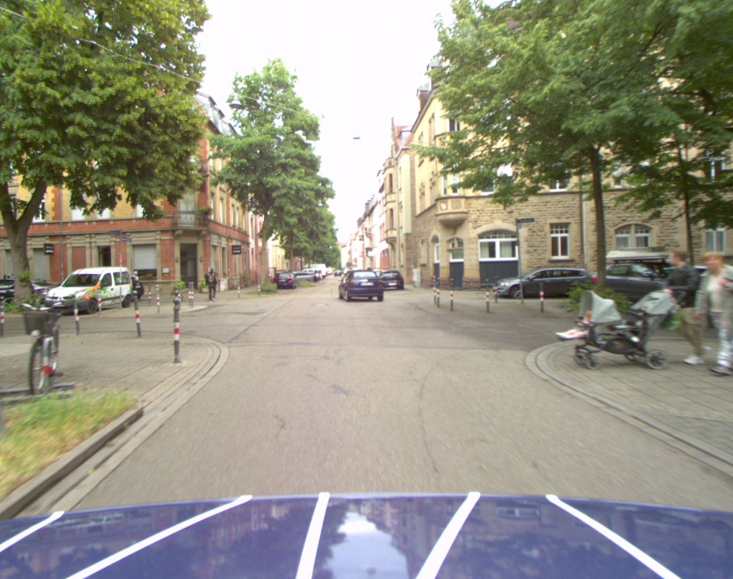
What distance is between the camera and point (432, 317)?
1426cm

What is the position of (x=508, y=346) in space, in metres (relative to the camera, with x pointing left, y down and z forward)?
(-2.86, 1.16, 9.56)

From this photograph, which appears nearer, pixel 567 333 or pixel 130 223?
pixel 567 333

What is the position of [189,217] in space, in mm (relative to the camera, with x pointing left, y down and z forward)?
(11835, -4796, 28282)

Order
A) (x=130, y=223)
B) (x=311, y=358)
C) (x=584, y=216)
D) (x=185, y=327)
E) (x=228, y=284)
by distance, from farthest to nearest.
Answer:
1. (x=228, y=284)
2. (x=130, y=223)
3. (x=584, y=216)
4. (x=185, y=327)
5. (x=311, y=358)

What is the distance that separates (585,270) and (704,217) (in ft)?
32.2

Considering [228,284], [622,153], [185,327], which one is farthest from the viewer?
[228,284]

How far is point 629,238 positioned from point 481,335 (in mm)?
18583

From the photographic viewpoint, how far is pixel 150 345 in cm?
948

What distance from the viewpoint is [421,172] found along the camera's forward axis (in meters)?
32.5

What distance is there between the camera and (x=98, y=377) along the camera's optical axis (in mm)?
6458

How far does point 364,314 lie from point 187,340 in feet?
21.1

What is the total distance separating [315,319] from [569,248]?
17.8 meters

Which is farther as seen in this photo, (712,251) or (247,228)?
(247,228)

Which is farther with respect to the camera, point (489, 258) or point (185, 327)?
point (489, 258)

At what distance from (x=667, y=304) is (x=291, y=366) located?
18.6 ft

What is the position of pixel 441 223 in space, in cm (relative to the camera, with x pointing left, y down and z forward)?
(-417, -385, 2608)

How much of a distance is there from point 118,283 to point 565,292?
781 inches

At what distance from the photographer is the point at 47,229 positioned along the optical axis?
27952mm

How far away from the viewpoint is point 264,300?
74.4ft

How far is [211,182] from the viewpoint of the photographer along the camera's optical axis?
29780 millimetres

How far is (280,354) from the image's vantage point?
26.9 ft

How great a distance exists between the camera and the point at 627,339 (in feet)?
22.7
